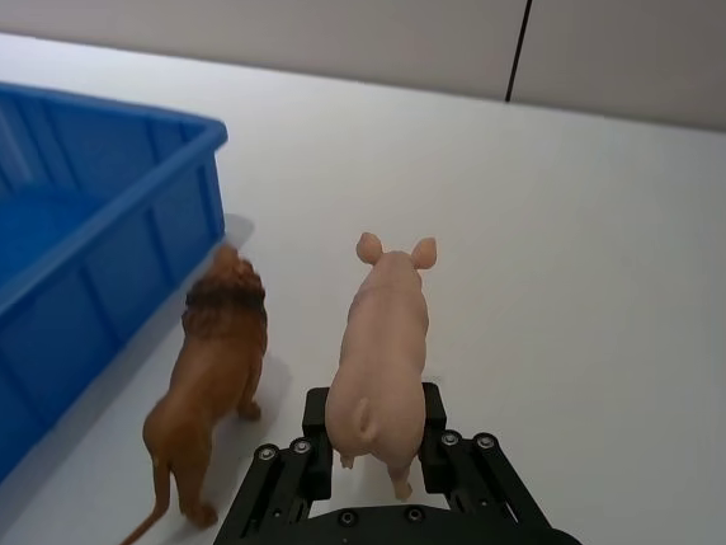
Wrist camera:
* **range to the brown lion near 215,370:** 7.1 in
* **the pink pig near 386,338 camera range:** 6.3 in
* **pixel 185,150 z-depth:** 10.2 in
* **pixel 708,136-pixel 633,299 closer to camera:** pixel 633,299
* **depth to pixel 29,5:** 23.1 in
